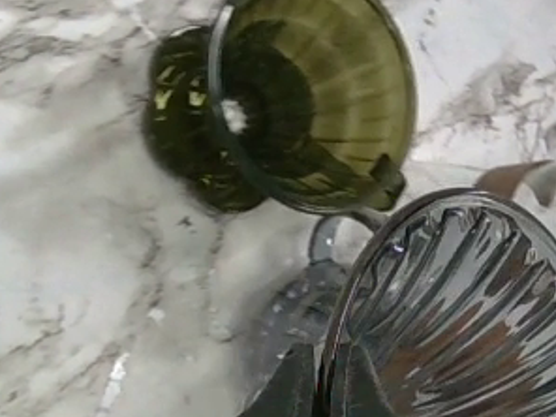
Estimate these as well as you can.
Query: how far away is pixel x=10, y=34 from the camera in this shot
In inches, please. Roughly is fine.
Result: 13
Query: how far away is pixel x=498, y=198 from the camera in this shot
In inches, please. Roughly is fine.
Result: 7
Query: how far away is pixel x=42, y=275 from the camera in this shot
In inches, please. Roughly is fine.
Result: 13
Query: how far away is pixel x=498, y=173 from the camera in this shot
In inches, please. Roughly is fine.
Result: 14
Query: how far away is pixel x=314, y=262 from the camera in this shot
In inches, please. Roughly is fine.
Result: 15
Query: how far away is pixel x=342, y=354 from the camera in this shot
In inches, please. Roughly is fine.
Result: 5
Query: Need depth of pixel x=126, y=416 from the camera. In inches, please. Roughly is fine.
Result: 14
